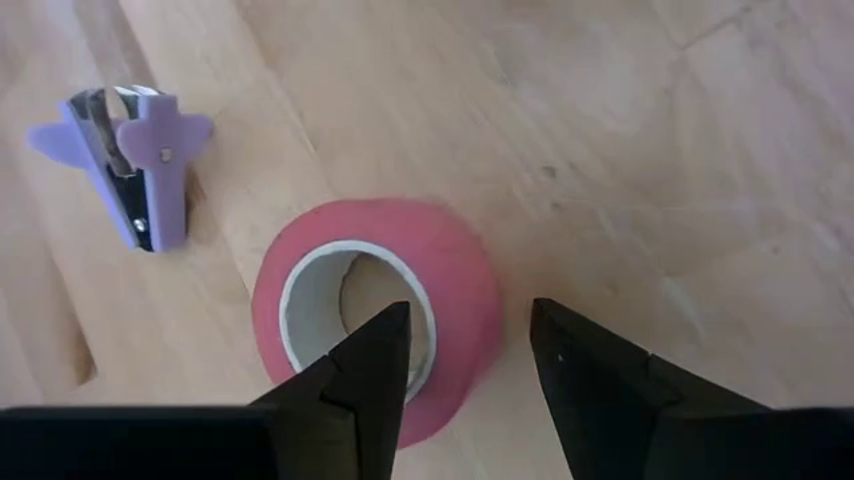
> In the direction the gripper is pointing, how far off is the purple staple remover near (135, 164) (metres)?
Approximately 0.038 m.
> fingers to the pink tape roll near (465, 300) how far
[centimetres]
roughly 1.2 cm
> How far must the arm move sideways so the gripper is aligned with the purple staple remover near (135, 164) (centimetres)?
10.2 cm left, more or less.
